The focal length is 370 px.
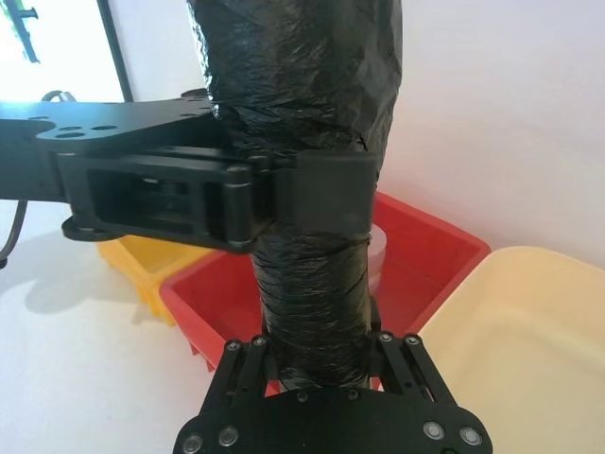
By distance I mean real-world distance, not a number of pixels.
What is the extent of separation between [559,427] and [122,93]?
86.3cm

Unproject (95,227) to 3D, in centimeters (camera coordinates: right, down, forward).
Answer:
(-5.0, 0.0, 8.9)

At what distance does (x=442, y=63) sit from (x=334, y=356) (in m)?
0.31

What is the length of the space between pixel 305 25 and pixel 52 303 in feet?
1.30

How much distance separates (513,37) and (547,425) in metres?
0.30

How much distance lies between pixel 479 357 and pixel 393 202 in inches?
6.51

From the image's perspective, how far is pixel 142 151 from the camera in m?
0.09

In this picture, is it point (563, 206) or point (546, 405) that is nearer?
point (546, 405)

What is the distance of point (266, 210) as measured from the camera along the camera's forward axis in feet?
0.31

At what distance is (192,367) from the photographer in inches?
12.22

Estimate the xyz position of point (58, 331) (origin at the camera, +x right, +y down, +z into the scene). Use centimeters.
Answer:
(-22.8, 9.7, 34.1)

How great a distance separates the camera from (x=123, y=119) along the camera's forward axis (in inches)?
4.18

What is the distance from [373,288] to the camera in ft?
1.10

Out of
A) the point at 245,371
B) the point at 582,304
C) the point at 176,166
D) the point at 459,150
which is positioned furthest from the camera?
the point at 459,150

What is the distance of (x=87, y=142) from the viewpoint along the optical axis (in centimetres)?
8.6

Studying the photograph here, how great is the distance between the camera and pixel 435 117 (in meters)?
0.38

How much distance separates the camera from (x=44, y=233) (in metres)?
0.45

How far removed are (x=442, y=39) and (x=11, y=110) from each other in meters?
0.34

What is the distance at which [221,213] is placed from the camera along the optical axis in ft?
0.28

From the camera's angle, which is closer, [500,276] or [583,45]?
[583,45]

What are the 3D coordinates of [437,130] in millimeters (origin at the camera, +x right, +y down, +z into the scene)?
(136, -99, 380)

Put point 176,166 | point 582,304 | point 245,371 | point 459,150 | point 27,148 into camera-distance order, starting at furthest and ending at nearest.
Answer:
point 459,150 → point 582,304 → point 245,371 → point 27,148 → point 176,166

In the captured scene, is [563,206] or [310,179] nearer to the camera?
[310,179]
